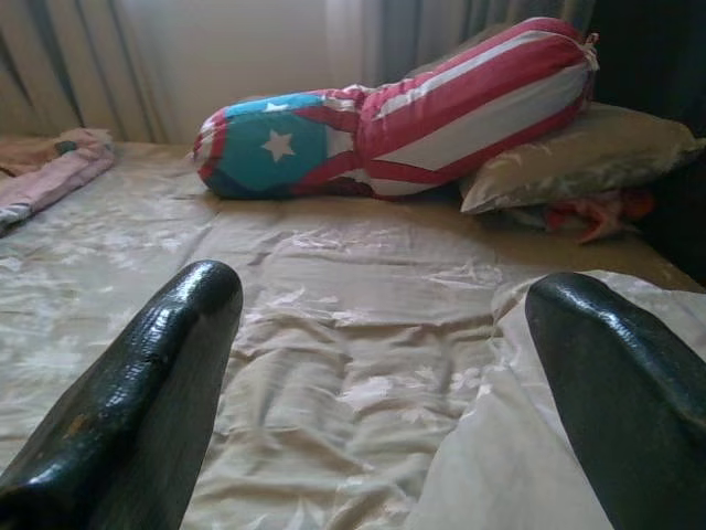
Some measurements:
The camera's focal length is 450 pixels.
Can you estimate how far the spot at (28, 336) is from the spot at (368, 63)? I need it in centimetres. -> 95.2
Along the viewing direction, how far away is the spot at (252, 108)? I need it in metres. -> 0.957
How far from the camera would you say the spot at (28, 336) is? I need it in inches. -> 23.8
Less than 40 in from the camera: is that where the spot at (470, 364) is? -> Yes.
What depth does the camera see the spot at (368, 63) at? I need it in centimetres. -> 113.4
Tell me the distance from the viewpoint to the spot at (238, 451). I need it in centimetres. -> 45.8
